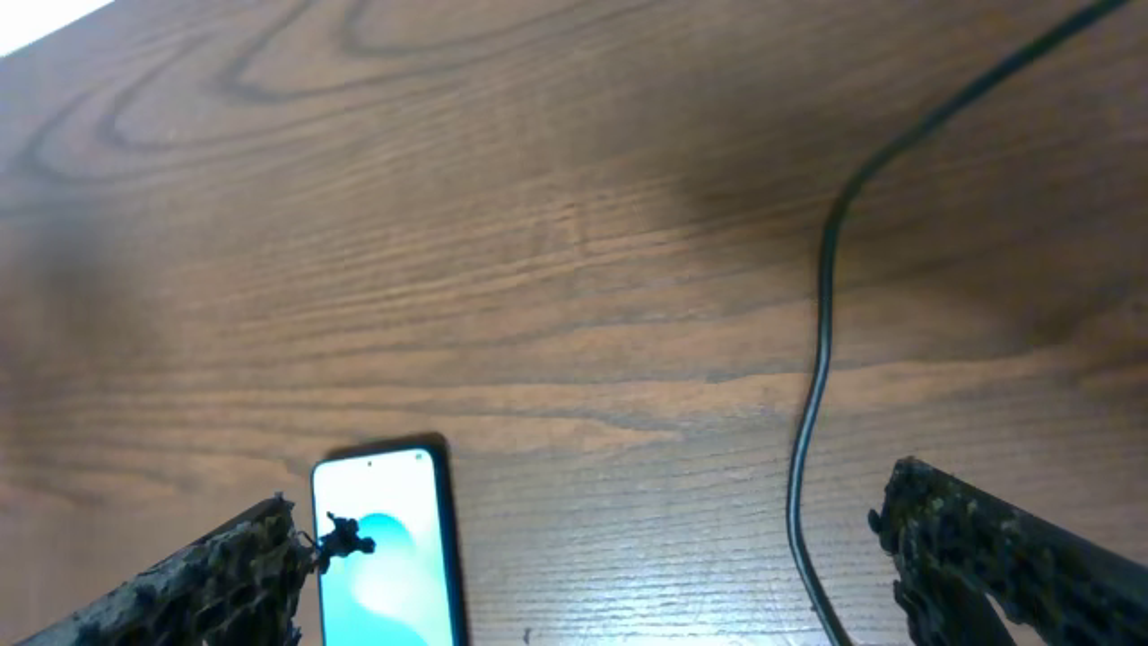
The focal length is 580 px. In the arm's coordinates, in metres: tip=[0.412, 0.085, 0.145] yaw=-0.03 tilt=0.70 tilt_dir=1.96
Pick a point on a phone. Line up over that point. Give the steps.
Phone: pixel (381, 483)
Spot straight below the gripper: (694, 478)
Error right in the image ≈ -0.146 m
Error up in the image ≈ -0.005 m
Image right, in the arm's axes = (cos(yaw), sin(yaw)) = (cos(-0.03), sin(-0.03)) = (1.000, -0.030)
Image up, in the arm's axes = (-sin(yaw), cos(yaw)) = (0.030, 1.000)
Move = error right × image right + error up × image up = -0.146 × (1.000, -0.030) + (-0.005) × (0.030, 1.000) = (-0.146, -0.001) m
New position = tip + move = (0.412, 0.085) + (-0.146, -0.001) = (0.266, 0.084) m
Distance to move = √((-0.146)² + (-0.001)²) = 0.146 m
Lined up before the move (within 0.02 m)? 0.146 ≥ 0.02, so no
